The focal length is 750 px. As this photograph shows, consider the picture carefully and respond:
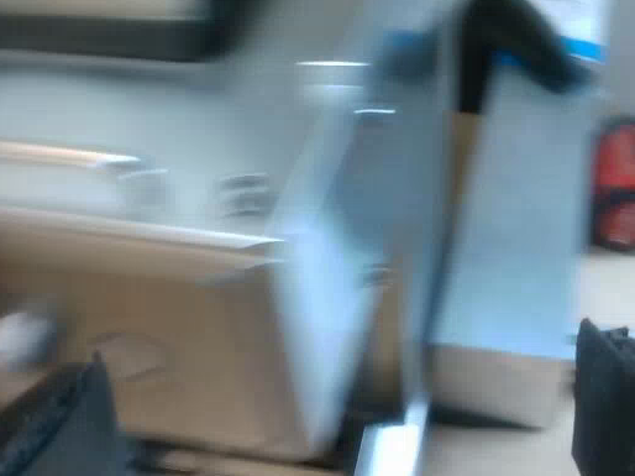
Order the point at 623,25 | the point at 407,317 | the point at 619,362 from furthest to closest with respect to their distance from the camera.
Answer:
the point at 623,25
the point at 407,317
the point at 619,362

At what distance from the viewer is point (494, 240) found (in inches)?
18.89

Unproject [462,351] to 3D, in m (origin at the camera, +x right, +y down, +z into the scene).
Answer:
(0.083, 0.065, 0.429)

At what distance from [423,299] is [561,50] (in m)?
0.266

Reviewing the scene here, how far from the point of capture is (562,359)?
16.33 inches

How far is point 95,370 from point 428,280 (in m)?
0.340

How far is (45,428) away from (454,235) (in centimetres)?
41.5

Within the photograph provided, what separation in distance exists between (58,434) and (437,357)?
0.362 metres

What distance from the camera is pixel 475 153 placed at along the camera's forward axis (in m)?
0.539

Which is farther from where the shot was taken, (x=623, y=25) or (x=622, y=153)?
(x=623, y=25)

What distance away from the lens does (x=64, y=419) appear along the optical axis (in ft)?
0.312

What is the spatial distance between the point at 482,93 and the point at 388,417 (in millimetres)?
301

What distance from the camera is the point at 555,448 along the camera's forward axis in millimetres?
462

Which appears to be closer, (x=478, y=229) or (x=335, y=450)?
(x=335, y=450)

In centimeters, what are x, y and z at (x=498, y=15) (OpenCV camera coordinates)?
(14.0, -17.2, 58.6)

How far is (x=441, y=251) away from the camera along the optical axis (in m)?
0.469

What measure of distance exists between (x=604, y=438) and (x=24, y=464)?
6.9cm

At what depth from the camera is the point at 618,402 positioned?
0.092m

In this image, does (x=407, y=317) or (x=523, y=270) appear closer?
(x=407, y=317)

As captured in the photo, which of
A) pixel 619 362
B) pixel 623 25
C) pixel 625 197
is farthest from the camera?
pixel 623 25

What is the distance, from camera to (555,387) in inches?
17.02

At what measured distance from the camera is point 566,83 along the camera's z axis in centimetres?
57.1

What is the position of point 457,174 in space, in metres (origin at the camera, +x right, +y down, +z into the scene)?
(0.102, -0.046, 0.548)
